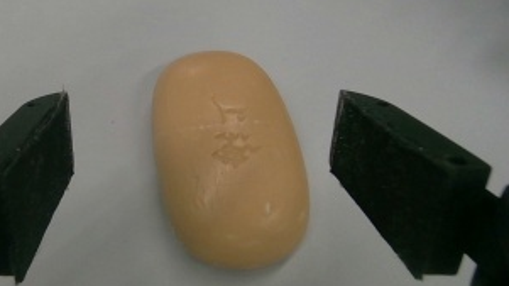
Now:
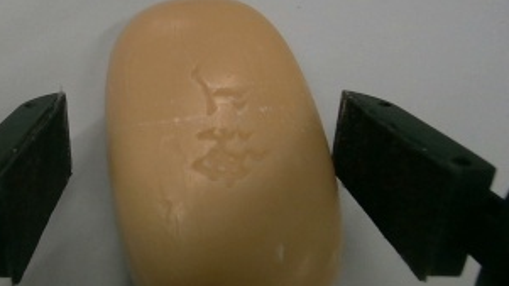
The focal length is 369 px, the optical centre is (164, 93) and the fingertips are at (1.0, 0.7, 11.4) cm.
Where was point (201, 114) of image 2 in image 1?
[217, 124]
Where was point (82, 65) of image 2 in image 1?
[130, 97]
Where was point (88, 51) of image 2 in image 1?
[134, 88]
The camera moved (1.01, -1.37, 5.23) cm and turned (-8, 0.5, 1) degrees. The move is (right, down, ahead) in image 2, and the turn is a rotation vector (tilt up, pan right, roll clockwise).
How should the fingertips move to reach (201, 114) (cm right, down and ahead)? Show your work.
Match in image 1: (217, 124)
Lens distortion: small
Without the rotation = (217, 124) rotated by (8, -0.5, -1) degrees = (214, 71)
Disparity in y = 71 - 114 = -43 px
Pixels from centre = 71 - 93 = -22 px
Depth = (focal length · move down - pixels from centre · move ahead) / disparity = (369 · (-1.37) - (-22) · 5.23) / (-43) = (-505.53 - (-115.06)) / (-43) = -390.47 / (-43) = 9.1 cm
Right of the camera = (x - centre x) · depth / focal length = (201 - 164) · 9.1 / 369 = 0.9 cm
Down from the camera = (y - centre y) · depth / focal length = (114 - 93) · 9.1 / 369 = 0.5 cm
Offset = (right, down, depth) - fingertips = (0.9, 0.5, 9.1) - (1.0, 0.7, 11.4) = (-0.1, -0.2, -2.3) cm
Would the fingertips close on that exact spot? yes
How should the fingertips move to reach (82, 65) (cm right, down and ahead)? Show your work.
Match in image 1: (130, 97)
Lens distortion: small
Without the rotation = (130, 97) rotated by (8, -0.5, -1) degrees = (126, 46)
Disparity in x = 126 - 82 = 44 px
Pixels from centre = 126 - 164 = -38 px
Depth = (focal length · move right - pixels from centre · move ahead) / disparity = (369 · 1.01 - (-38) · 5.23) / 44 = (372.69 - (-198.74)) / 44 = 571.43 / 44 = 13.0 cm
Right of the camera = (x - centre x) · depth / focal length = (82 - 164) · 13.0 / 369 = -2.9 cm
Down from the camera = (y - centre y) · depth / focal length = (65 - 93) · 13.0 / 369 = -1.0 cm
Offset = (right, down, depth) - fingertips = (-2.9, -1.0, 13.0) - (1.0, 0.7, 11.4) = (-3.9, -1.7, 1.6) cm
Would the fingertips close on that exact spot? no
